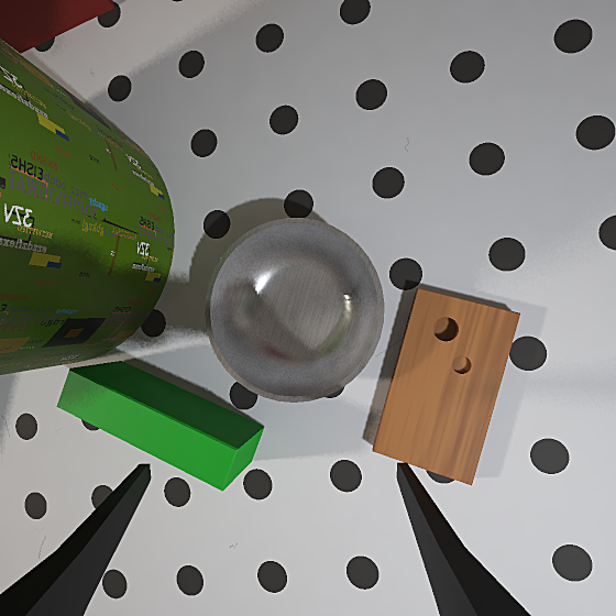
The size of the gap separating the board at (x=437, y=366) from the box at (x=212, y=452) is 0.06 meters.
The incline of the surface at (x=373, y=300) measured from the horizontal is 65 degrees.
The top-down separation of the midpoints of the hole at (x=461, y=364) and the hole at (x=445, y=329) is 0.02 meters.
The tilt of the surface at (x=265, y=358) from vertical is 44 degrees.
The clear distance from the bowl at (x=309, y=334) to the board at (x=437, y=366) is 0.02 meters.
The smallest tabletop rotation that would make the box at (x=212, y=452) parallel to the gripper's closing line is 21 degrees.
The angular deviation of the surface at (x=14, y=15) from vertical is 0 degrees.
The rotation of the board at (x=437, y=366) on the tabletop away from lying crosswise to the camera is 74 degrees.
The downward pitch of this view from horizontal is 78 degrees.
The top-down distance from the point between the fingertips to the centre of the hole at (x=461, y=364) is 0.09 meters.
